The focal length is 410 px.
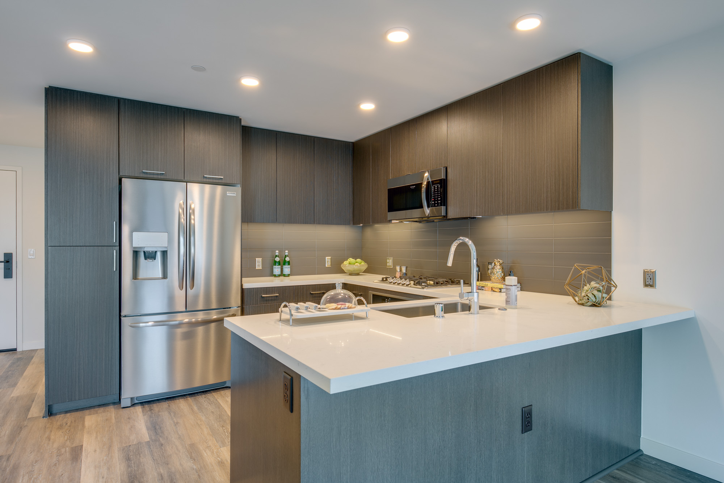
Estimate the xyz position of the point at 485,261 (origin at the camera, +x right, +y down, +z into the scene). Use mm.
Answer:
(996, 162, 3340)

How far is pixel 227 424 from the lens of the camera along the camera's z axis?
274 centimetres

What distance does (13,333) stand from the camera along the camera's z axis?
459cm

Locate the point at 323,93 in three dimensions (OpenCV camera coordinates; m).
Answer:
(-0.28, -1.07, 2.98)

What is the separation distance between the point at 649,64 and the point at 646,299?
133 centimetres

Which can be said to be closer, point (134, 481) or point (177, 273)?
point (134, 481)

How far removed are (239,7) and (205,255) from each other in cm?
195

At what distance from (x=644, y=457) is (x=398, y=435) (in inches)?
71.4

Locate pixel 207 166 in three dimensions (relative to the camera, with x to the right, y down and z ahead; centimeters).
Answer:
(-125, -61, 336)

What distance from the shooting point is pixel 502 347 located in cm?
141

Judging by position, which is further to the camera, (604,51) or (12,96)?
(12,96)

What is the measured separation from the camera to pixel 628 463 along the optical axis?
225cm

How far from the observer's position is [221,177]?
3410 millimetres

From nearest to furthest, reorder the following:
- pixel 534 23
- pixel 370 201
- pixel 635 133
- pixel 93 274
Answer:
pixel 534 23
pixel 635 133
pixel 93 274
pixel 370 201

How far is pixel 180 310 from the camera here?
126 inches

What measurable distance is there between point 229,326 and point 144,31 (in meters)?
1.57

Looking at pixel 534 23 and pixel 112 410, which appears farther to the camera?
pixel 112 410

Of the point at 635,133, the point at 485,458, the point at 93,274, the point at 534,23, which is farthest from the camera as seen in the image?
the point at 93,274

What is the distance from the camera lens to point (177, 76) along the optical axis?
2668mm

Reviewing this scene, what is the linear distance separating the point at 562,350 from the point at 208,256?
8.49 ft

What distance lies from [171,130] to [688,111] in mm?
3369

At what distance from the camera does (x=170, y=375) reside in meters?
3.17

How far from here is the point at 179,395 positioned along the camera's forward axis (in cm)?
327
